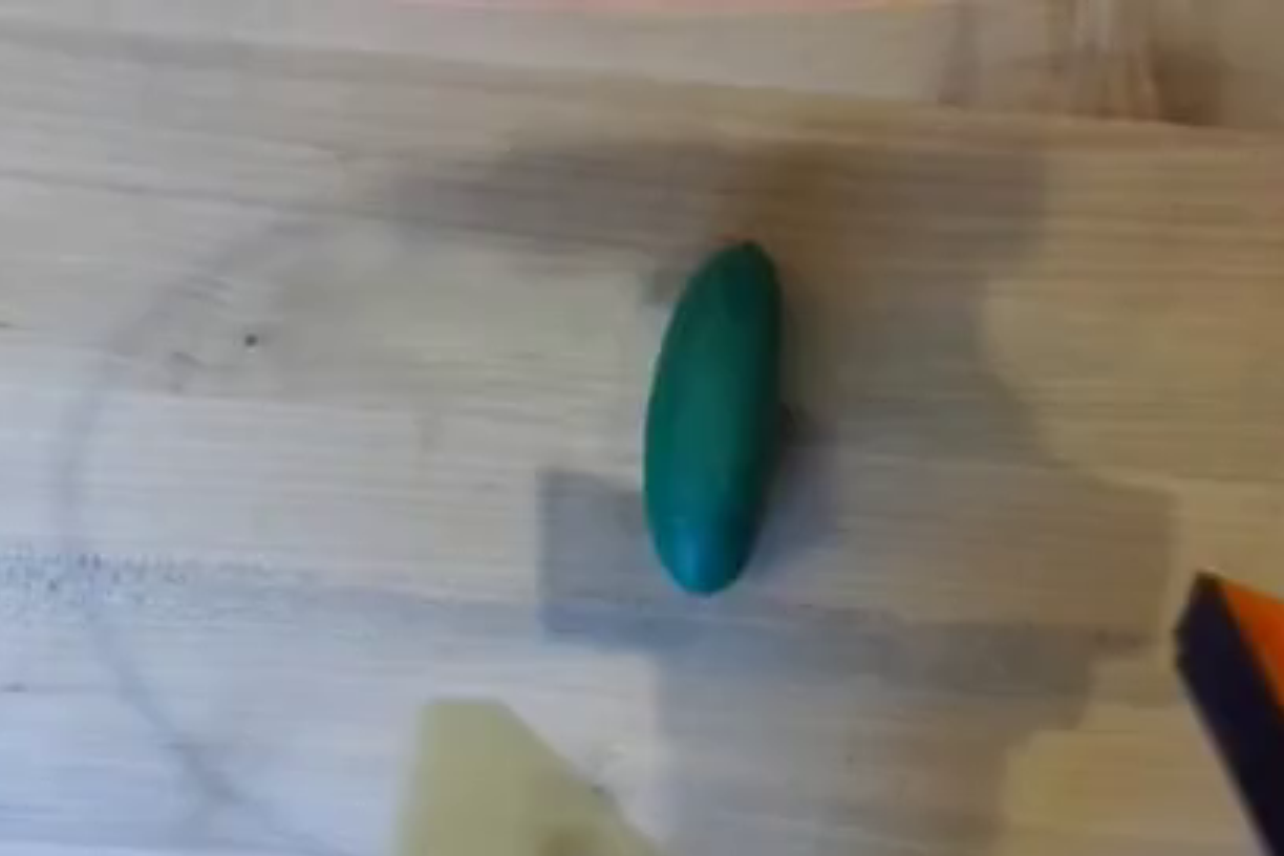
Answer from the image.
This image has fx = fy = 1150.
The vegetable @ (712, 416), length end to end? Roughly is fine. Answer: Around 9 cm.
Determine the physical width of the vegetable @ (712, 416). Roughly is fine. Answer: Around 4 cm.
Depth reading at the vegetable @ (712, 416)? Roughly is fine. Answer: Around 29 cm.
